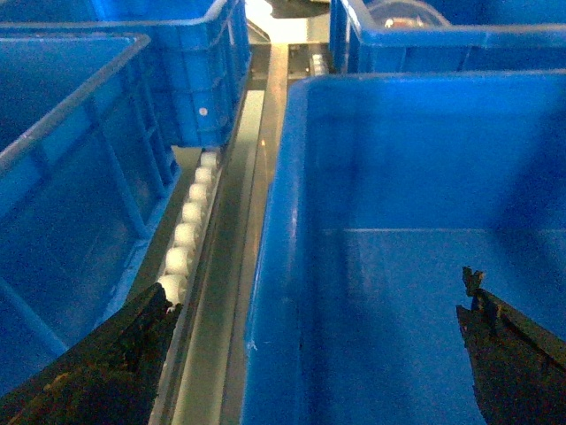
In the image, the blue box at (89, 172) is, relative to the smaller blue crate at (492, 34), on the left.
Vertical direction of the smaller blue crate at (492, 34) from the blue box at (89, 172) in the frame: up
